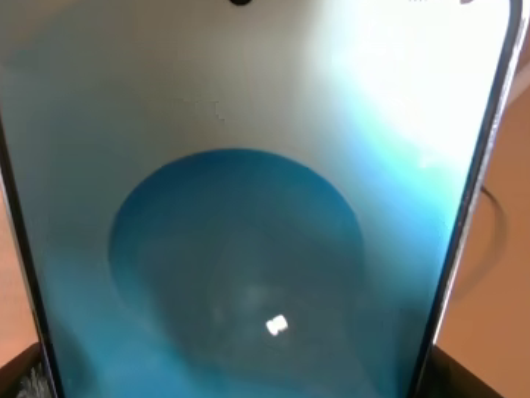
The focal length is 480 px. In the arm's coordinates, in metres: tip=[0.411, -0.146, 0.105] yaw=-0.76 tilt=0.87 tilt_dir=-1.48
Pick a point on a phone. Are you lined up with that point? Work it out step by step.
Phone: at (242, 88)
Going straight down, the gripper lands at: (233, 366)
Error right in the picture ~ 0.016 m
Error up in the picture ~ 0.053 m
Picture right, in the arm's axes = (cos(yaw), sin(yaw)) = (cos(-0.76), sin(-0.76)) = (0.725, -0.689)
Picture up, in the arm's axes = (-sin(yaw), cos(yaw)) = (0.689, 0.725)
Move = error right * picture right + error up * picture up = 0.016 * (0.725, -0.689) + 0.053 * (0.689, 0.725) = (0.048, 0.027) m
Target = tip + move = (0.411, -0.146) + (0.048, 0.027) = (0.459, -0.119) m
Distance to move = sqrt(0.048**2 + 0.027**2) = 0.055 m
Lined up (within 0.02 m)? 0.055 >= 0.02, so no
